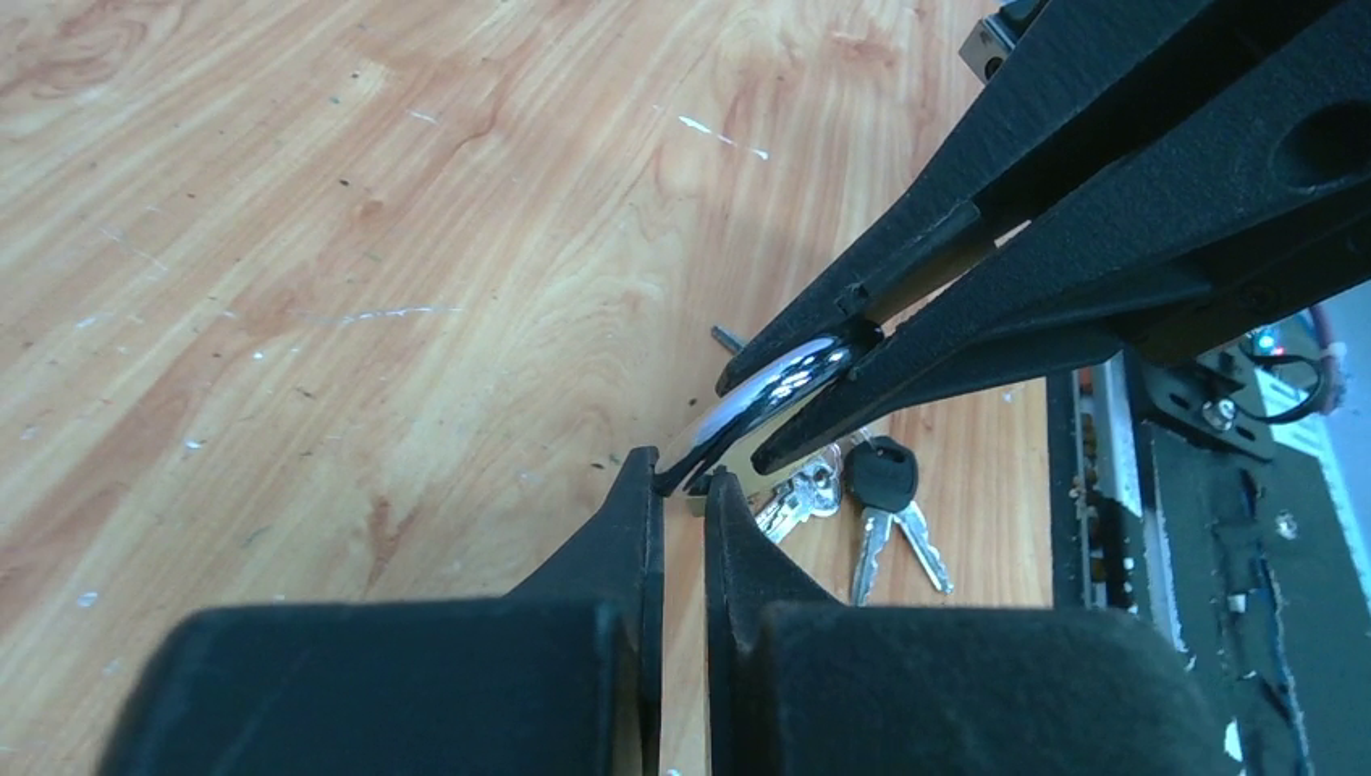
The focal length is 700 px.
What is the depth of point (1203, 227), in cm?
8.1
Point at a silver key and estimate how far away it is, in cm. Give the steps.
Position in the image: (911, 521)
Edges: (904, 509), (953, 591)
Size in the image = sqrt((953 - 904)**2 + (591 - 509)**2) = 96 px
Physical size ~ 3.0 cm
Distance from the camera = focal length * physical size / size in the image = 700 * 3.0 / 96 = 21.9 cm
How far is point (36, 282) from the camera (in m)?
0.182
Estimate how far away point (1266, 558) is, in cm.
27.7
